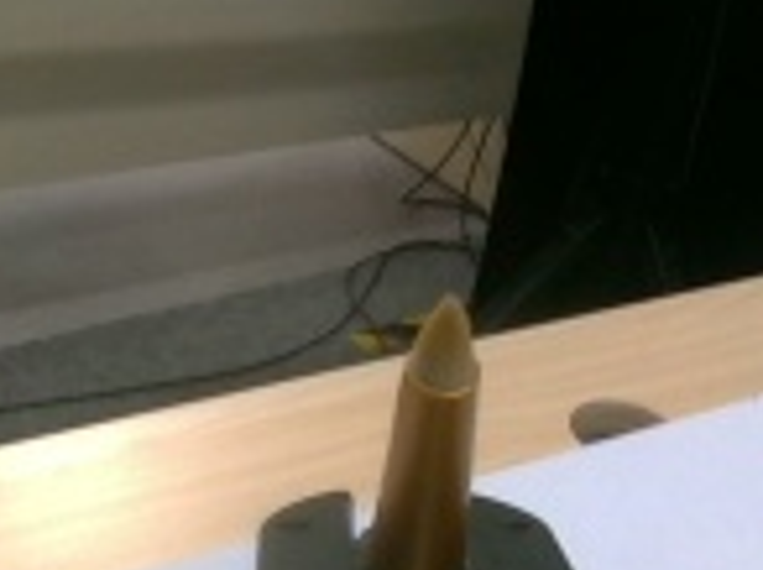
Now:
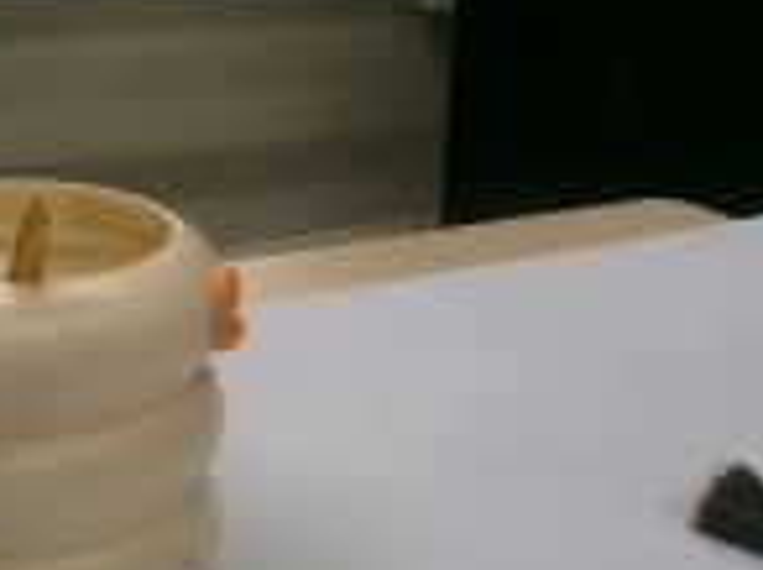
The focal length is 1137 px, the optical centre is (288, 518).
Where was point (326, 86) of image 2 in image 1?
out of view
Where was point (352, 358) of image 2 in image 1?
out of view
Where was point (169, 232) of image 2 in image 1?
out of view
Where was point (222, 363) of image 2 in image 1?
out of view
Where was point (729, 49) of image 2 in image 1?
out of view
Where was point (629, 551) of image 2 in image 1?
out of view
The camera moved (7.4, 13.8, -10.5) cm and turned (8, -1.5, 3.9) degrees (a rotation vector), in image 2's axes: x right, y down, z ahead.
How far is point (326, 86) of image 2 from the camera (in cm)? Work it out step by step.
Same point in image 1: out of view, so can't triangulate
Depth by eye: about 182.2 cm
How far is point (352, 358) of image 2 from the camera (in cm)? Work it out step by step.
Same point in image 1: out of view, so can't triangulate
Depth by eye: about 46.3 cm
